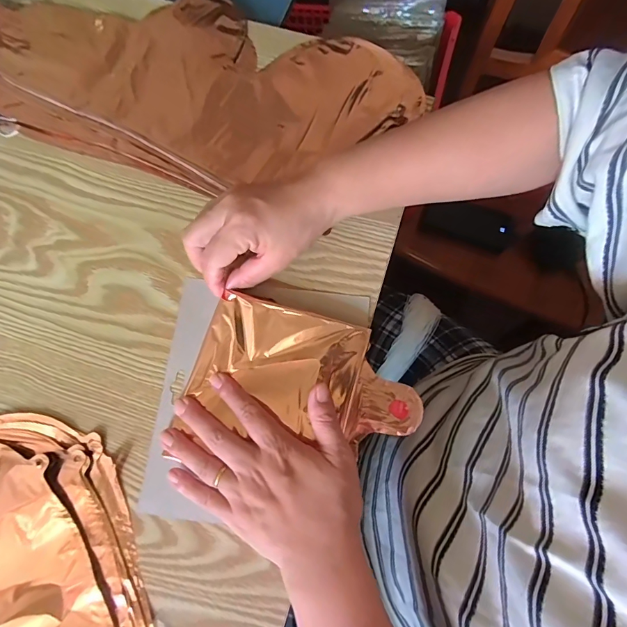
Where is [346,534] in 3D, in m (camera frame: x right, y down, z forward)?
(0.021, 0.143, 0.259)

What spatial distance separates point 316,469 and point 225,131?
1.063ft

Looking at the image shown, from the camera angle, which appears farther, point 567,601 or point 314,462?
point 314,462

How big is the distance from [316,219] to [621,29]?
96.0cm

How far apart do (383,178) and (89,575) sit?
36.6 cm

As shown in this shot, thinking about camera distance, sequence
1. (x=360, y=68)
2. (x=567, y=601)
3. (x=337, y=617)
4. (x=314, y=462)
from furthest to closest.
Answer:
(x=360, y=68) > (x=314, y=462) > (x=337, y=617) > (x=567, y=601)

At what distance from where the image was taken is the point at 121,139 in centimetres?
39.1

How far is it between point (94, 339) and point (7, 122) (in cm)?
25.5

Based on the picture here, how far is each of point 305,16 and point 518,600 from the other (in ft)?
3.127

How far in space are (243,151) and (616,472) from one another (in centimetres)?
37.4

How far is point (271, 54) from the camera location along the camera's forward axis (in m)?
0.430

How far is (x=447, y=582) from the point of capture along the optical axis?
0.902ft

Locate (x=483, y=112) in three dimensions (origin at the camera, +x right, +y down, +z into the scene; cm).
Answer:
(12.3, -14.6, 29.4)

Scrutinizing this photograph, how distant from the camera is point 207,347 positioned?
33.0 cm

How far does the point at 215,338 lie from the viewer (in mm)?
330

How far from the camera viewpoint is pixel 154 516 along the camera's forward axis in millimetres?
299

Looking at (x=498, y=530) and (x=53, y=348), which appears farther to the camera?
(x=53, y=348)

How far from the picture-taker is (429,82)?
2.450ft

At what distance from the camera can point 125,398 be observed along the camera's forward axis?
32.4cm

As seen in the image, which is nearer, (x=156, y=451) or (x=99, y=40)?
(x=156, y=451)

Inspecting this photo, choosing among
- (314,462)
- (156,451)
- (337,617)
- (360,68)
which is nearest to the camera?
(337,617)

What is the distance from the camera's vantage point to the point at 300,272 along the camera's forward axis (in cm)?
35.7

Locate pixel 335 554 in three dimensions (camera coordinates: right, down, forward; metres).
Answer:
(0.014, 0.152, 0.251)
